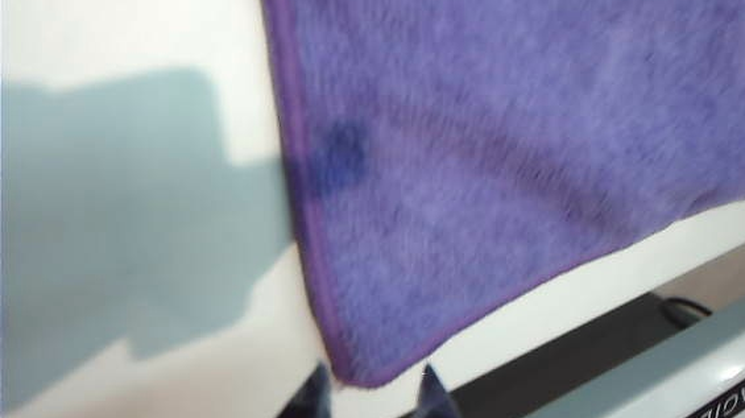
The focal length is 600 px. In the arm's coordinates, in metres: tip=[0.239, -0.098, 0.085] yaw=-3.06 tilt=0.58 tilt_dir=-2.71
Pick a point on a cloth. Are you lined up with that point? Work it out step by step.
Cloth: pixel (554, 56)
Where the gripper would land: (268, 242)
Offset right in the picture ≈ 0.080 m
Offset up in the picture ≈ 0.040 m
Picture right, in the arm's axes = (cos(yaw), sin(yaw)) = (cos(-3.06), sin(-3.06)) = (-0.997, -0.082)
Picture up, in the arm's axes = (-sin(yaw), cos(yaw)) = (0.082, -0.997)
Move = offset right * picture right + offset up * picture up = 0.080 * (-0.997, -0.082) + 0.040 * (0.082, -0.997) = (-0.076, -0.046) m
Target = tip + move = (0.239, -0.098) + (-0.076, -0.046) = (0.163, -0.144) m
Distance to move = sqrt((-0.076)^2 + (-0.046)^2) = 0.089 m
Lined up (within 0.02 m)? 0.089 >= 0.02, so no
